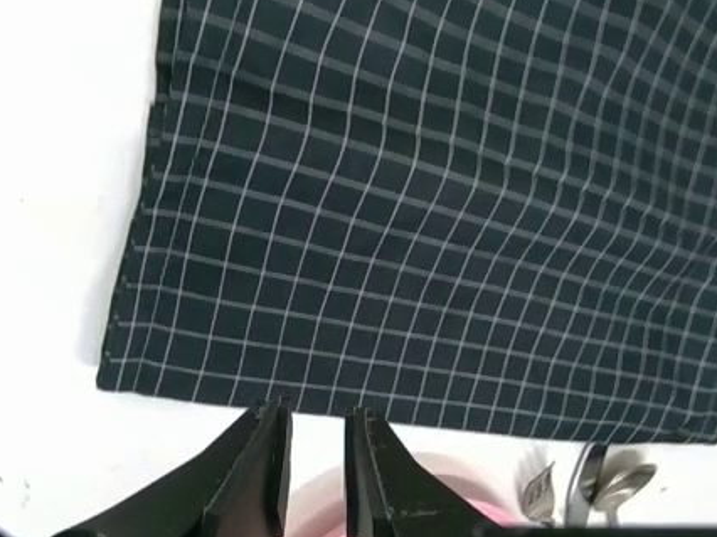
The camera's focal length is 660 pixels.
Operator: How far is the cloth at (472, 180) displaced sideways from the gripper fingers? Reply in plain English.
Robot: Roughly 2.7in to the right for the cloth.
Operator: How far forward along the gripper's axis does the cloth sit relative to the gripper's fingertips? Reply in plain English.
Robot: Still 7.2in.
